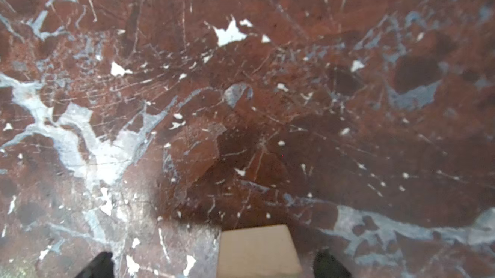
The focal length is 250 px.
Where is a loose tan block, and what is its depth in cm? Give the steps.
Pixel: (258, 257)
Opposite edges: (217, 262), (297, 255)
Span in the image = sqrt((297 - 217)**2 + (262 - 255)**2) = 80 px
Actual span ~ 3.0 cm
Depth = focal length * actual span / span in the image = 250 * 3.0 / 80 = 9.4 cm
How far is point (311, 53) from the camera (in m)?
0.102
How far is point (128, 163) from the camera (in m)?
0.117
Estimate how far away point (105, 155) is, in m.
0.117
